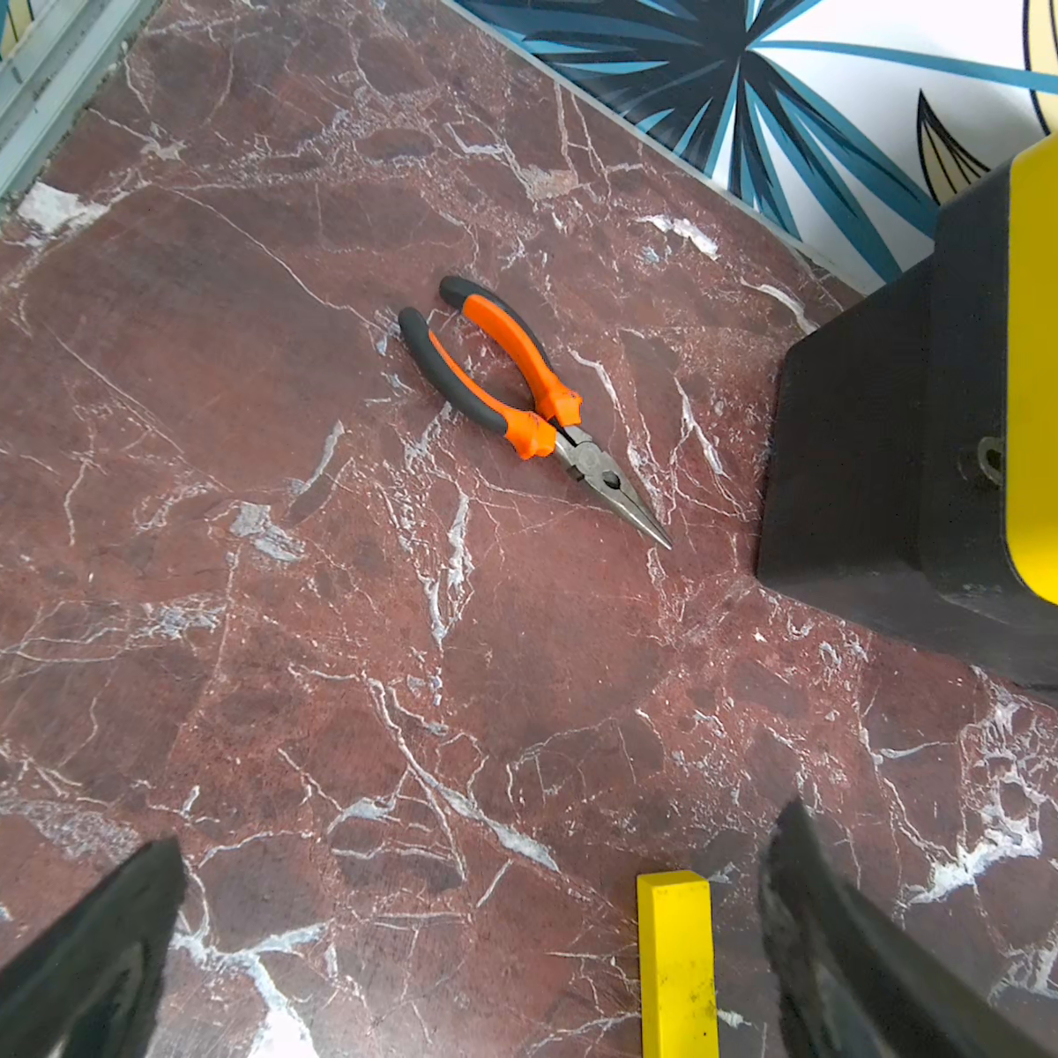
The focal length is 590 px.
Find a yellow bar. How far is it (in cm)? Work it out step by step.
Position in the image: (677, 949)
Edges: (640, 966), (712, 963)
Size in pixels = sqrt((712 - 640)^2 + (966 - 963)^2) = 72 px
Real size ≈ 3.2 cm
Depth = focal length * real size / size in pixels = 590 * 3.2 / 72 = 26.2 cm
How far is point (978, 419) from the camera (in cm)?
21.2
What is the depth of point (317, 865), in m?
0.23
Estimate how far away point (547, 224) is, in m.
0.33
